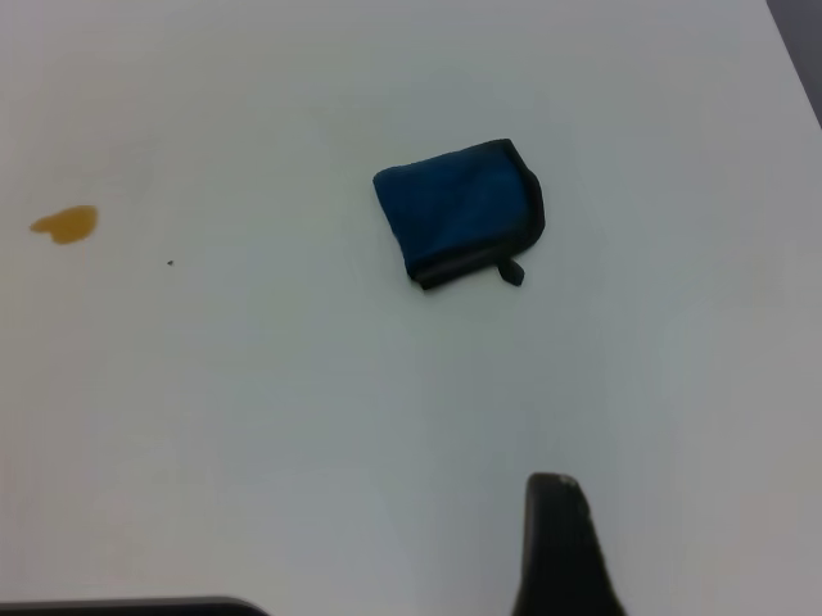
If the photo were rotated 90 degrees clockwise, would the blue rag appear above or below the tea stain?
Below.
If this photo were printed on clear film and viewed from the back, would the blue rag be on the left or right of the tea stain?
Left.
